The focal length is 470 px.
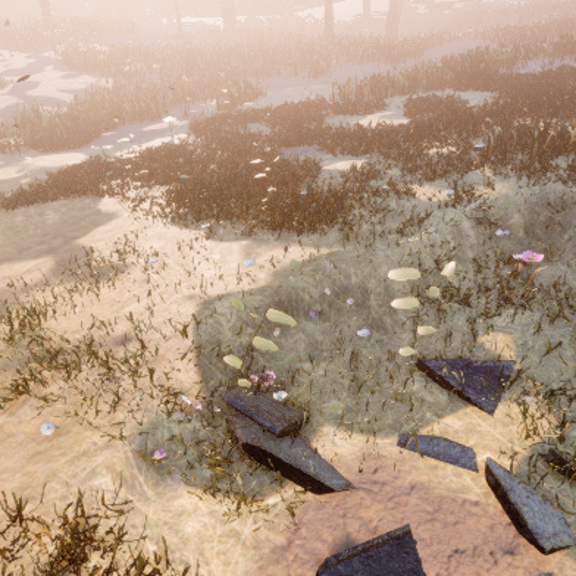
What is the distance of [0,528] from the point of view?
523cm

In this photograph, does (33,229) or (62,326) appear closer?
(62,326)

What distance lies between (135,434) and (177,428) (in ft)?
1.89

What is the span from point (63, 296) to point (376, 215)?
6.98 m

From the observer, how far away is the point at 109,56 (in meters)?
38.8

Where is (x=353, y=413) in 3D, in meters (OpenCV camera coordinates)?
(0.97, 1.91, 6.95)

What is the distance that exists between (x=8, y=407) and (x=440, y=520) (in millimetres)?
6812

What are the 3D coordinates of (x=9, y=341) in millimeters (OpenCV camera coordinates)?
(-5162, 1007, 8388)

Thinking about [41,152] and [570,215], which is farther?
[41,152]

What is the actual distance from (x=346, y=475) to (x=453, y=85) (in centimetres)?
2544

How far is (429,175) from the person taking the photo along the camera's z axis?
42.2ft

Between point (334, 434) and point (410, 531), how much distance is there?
176 centimetres

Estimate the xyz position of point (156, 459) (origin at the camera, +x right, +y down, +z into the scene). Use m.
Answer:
(-1.81, 2.36, 6.14)

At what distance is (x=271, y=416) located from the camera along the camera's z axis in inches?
251

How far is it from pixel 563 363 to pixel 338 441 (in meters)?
3.92

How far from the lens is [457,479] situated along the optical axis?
18.9ft

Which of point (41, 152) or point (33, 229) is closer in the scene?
point (33, 229)

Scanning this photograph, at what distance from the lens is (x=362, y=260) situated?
9072 mm

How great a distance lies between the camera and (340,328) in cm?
866

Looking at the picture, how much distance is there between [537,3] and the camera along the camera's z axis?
216 feet

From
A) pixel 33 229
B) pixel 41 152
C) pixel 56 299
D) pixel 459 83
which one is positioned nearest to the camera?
pixel 56 299

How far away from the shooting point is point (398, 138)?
16.4 meters

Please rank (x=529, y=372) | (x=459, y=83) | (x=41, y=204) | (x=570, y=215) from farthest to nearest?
(x=459, y=83)
(x=41, y=204)
(x=570, y=215)
(x=529, y=372)
